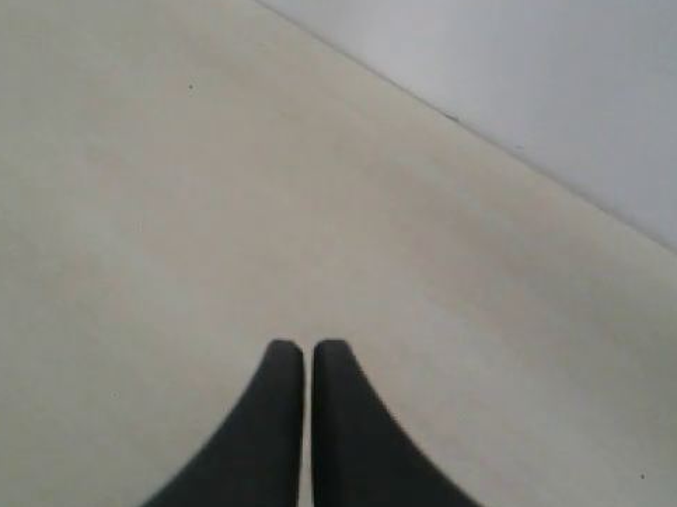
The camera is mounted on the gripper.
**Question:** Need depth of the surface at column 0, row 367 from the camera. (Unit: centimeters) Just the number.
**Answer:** 29.6

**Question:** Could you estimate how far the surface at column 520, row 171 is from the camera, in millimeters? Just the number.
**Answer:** 511

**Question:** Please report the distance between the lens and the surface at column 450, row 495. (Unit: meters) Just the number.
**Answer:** 0.075

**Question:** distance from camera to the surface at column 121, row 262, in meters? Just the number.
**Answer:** 0.352

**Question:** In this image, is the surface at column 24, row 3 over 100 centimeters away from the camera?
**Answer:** no

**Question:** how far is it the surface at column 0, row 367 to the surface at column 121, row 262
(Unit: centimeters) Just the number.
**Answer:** 7.8

